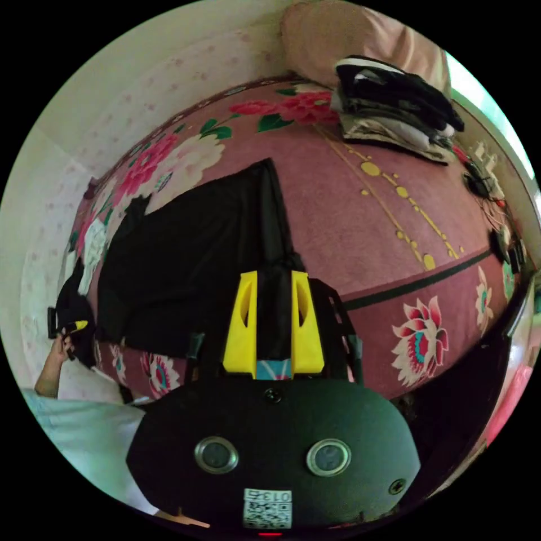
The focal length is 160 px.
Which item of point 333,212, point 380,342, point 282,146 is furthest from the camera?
point 282,146

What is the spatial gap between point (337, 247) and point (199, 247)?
284 mm

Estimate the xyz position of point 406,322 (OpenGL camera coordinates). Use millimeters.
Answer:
(235, -81, -210)

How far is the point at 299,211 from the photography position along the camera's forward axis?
0.976 feet

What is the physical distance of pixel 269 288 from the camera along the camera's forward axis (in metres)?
0.263

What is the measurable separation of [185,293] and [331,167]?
439 millimetres

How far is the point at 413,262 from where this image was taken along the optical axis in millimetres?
225

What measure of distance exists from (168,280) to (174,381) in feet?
0.783

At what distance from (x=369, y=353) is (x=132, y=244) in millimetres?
702

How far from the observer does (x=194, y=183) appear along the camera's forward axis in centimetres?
40.3

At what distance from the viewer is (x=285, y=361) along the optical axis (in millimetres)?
238

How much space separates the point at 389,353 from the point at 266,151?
55.9 cm

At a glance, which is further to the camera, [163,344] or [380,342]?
[163,344]

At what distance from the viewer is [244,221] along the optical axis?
0.313m

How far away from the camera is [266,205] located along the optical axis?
1.004 ft

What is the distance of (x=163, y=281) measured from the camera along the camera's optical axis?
0.330 meters

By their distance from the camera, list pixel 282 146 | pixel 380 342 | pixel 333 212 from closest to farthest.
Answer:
pixel 380 342
pixel 333 212
pixel 282 146

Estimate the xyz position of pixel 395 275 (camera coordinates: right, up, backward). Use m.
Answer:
(0.219, 0.000, -0.230)

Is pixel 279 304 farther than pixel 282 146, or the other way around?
pixel 282 146

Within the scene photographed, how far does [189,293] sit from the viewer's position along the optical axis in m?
0.304

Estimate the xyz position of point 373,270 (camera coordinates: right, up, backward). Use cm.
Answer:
(17.6, 0.9, -24.2)

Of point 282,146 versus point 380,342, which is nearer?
point 380,342

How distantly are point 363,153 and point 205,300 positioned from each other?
530mm
